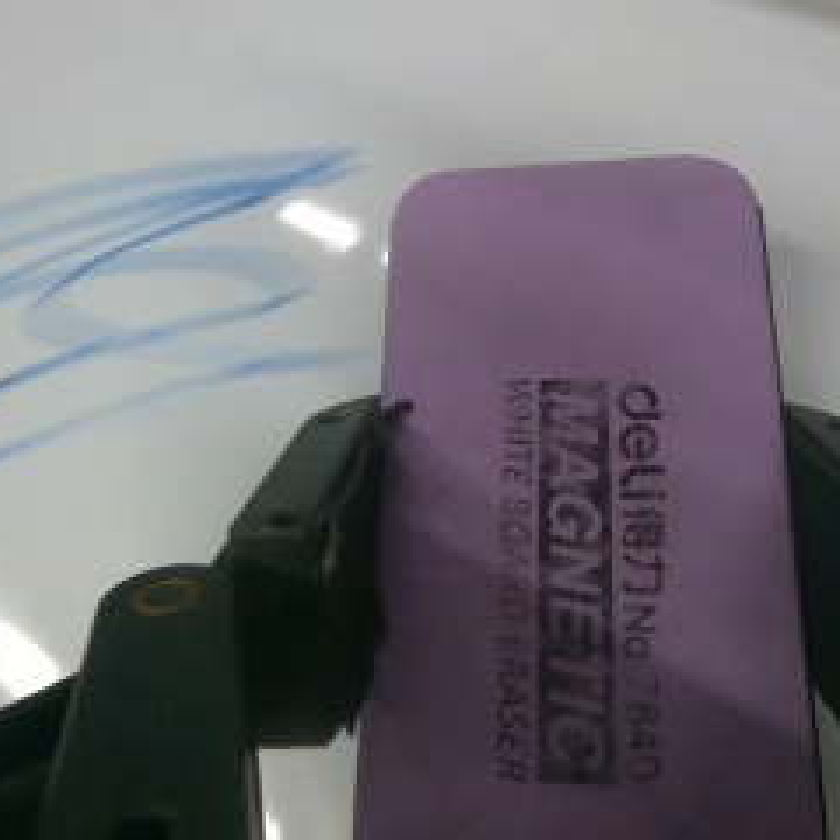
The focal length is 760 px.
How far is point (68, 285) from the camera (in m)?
0.14
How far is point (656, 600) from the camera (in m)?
0.08
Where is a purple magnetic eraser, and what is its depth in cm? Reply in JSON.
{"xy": [589, 698], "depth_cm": 7.9}
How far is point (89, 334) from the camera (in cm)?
13.9
